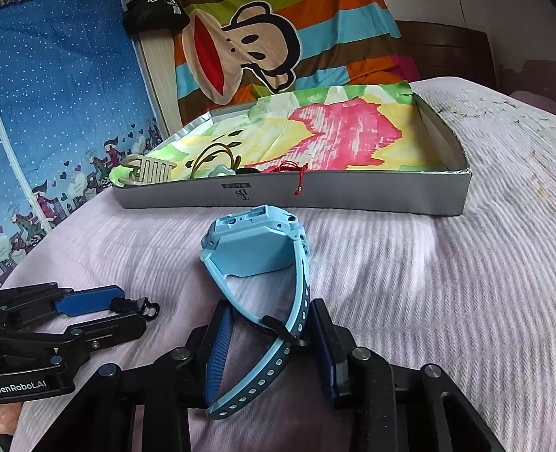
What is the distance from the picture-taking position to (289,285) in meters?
0.123

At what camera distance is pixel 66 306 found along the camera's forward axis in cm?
12.6

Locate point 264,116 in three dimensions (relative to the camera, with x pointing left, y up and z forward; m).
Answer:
(0.021, 0.172, 0.367)

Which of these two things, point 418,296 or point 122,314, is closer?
point 418,296

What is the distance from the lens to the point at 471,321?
2.85 inches

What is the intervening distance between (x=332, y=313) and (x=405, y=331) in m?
0.034

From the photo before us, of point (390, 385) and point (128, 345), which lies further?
point (128, 345)

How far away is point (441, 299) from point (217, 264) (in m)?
0.111

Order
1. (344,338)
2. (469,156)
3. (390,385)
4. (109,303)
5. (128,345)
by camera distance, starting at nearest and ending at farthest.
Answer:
(390,385)
(344,338)
(128,345)
(109,303)
(469,156)

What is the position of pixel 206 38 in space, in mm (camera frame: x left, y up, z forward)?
(393, 1106, 1105)

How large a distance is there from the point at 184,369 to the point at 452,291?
11.2 cm

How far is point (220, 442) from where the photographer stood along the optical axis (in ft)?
0.232

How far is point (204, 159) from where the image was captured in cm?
30.8

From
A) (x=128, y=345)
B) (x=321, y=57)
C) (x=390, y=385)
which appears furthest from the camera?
(x=321, y=57)

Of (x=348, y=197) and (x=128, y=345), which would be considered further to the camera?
(x=348, y=197)

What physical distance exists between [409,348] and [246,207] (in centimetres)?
14.9

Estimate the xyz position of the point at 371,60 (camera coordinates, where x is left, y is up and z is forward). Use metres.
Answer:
(-0.488, 0.866, 1.018)

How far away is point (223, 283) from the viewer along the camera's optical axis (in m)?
0.114

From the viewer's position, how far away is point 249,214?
0.412 ft

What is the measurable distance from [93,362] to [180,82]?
151.3cm

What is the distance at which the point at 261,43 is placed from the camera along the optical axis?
116.7 cm

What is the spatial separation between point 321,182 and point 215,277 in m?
0.087

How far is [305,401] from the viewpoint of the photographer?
7.7cm
